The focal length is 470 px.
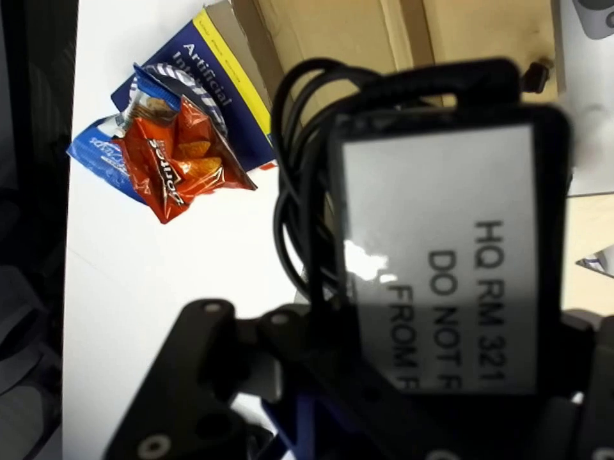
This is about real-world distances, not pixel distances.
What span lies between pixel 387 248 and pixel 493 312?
0.094 feet

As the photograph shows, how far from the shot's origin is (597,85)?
1.357ft

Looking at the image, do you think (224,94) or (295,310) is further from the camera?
(224,94)

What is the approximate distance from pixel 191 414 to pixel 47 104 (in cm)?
233.3

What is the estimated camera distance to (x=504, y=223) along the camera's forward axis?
102 millimetres

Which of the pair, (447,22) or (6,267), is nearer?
(447,22)

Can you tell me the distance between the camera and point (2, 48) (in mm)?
1906

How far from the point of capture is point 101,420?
1.63 m

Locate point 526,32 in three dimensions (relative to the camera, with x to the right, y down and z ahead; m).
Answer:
(0.187, -0.169, 0.395)

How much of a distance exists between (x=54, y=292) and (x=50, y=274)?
7.5 cm

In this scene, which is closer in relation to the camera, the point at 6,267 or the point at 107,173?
the point at 107,173

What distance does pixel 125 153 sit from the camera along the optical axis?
551 millimetres

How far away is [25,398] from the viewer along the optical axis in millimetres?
2289

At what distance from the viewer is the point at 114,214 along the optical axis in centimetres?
89.7

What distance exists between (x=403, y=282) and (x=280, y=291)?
660 millimetres

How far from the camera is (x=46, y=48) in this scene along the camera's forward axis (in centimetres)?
189.5

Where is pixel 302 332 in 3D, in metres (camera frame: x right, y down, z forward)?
(-0.001, 0.026, 0.119)

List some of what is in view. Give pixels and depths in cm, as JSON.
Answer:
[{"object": "glossy white label", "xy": [441, 271], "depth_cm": 10.8}, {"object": "connector", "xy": [535, 78], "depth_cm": 39.5}]
